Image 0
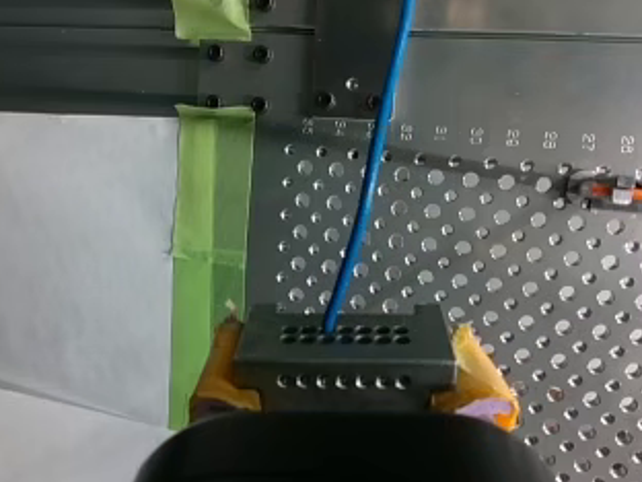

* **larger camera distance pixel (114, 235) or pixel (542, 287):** Pixel (114, 235)
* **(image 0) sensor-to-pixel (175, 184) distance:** 15.9 inches
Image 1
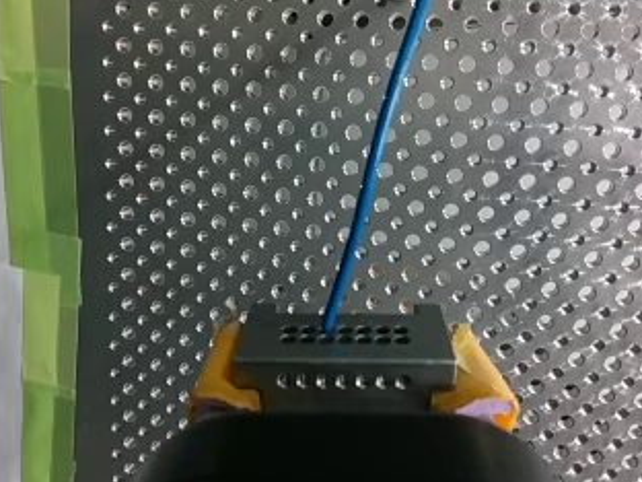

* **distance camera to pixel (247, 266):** 15.2 inches
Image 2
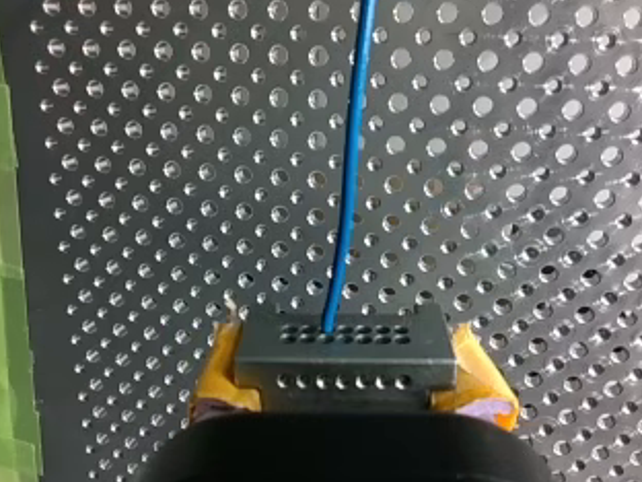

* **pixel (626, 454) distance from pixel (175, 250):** 10.7 inches
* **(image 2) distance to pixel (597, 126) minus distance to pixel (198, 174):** -1.9 inches
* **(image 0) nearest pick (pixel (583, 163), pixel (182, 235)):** Pixel (583, 163)
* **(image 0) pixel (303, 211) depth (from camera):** 15.1 inches
